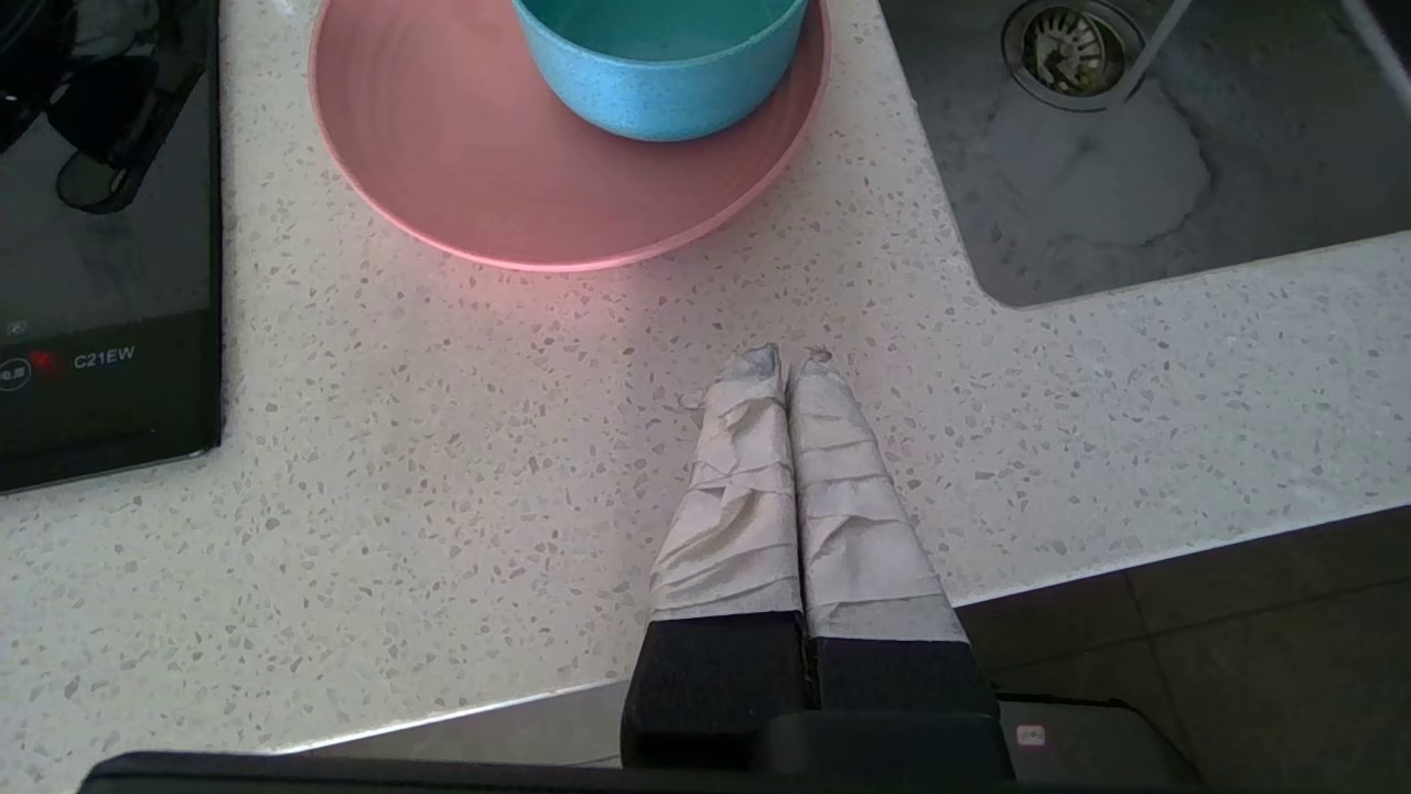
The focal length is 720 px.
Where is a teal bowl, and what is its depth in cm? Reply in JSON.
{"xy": [661, 77], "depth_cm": 25.4}
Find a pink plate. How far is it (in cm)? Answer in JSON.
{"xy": [463, 165], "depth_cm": 28.8}
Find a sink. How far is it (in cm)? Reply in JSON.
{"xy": [1102, 199], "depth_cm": 30.3}
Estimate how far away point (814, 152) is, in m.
0.306
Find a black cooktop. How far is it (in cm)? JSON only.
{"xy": [100, 222], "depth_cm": 28.8}
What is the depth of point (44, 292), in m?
0.277
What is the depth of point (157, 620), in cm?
24.7
